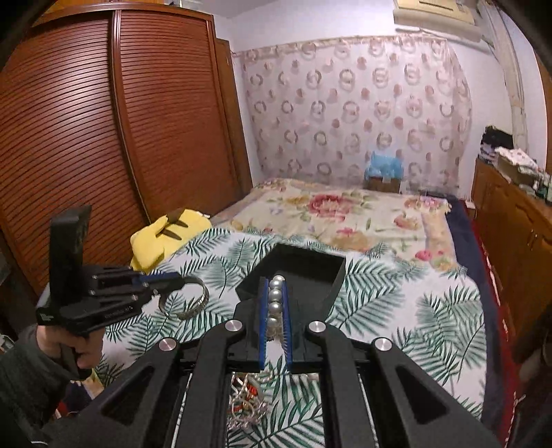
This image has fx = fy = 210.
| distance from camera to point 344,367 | 5.6 cm |
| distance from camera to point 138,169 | 80.9 cm |
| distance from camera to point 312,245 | 89.7 cm |
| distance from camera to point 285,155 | 222.7 cm |
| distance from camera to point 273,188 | 147.2 cm |
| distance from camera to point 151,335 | 29.7 cm |
